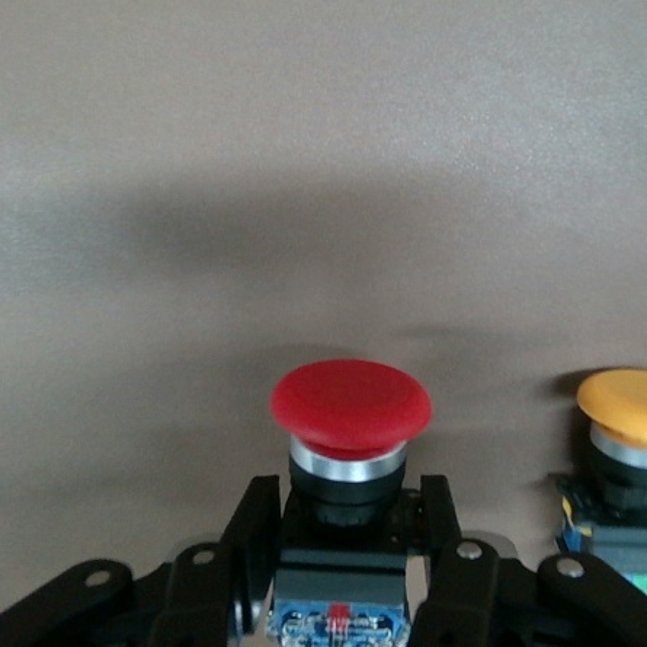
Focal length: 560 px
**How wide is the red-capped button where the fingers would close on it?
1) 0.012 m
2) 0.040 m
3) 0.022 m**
2

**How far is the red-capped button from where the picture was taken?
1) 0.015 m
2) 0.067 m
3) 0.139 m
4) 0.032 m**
3

